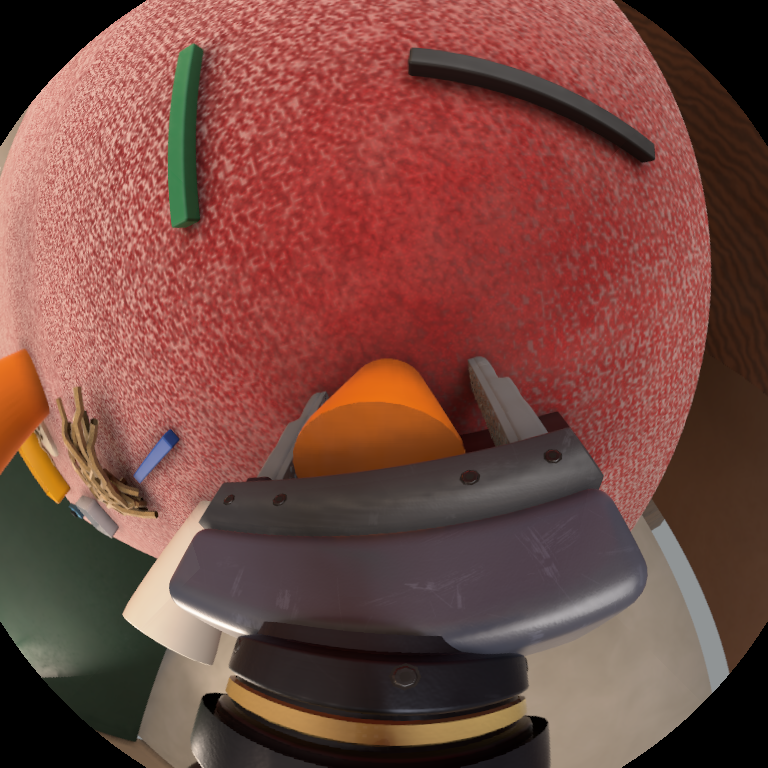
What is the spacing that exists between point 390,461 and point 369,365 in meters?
0.057

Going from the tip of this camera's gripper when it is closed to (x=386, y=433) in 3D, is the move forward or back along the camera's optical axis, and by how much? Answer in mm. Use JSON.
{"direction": "back", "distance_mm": 66}

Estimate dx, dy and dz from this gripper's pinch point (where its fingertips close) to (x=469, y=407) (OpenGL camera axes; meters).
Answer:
(0.043, -0.010, -0.002)

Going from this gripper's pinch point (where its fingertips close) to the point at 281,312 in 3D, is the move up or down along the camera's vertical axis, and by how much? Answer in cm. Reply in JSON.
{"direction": "up", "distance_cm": 4.3}

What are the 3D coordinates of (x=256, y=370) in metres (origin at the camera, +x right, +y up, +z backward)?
(-0.079, 0.008, -0.157)

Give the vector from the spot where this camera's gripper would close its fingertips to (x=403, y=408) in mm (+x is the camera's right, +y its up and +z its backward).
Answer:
(-2, -4, 71)

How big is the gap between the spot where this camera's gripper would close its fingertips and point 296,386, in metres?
0.062

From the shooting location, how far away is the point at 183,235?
0.385ft

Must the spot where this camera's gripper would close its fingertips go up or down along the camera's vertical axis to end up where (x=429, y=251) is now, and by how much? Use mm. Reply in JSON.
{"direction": "up", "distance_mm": 68}

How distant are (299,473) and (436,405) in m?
0.061

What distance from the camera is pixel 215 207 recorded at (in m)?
0.110

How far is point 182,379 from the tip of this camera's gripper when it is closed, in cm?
16.0

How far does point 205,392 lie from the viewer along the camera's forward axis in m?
0.168

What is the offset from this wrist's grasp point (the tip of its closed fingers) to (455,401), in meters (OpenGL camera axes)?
(0.034, -0.007, -0.001)

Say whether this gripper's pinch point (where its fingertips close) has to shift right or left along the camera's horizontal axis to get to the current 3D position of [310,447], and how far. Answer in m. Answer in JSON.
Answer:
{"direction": "left", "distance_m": 0.035}

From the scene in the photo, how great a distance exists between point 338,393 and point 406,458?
0.115 feet

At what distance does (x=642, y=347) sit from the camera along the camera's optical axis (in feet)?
0.417

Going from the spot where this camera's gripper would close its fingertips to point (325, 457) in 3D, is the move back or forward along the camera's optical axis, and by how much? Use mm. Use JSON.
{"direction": "back", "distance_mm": 59}

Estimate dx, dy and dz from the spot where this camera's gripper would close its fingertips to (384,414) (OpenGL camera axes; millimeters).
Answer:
(-8, -6, 70)

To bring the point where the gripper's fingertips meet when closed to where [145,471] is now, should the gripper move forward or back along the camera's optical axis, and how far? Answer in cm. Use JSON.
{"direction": "forward", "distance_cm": 5.5}
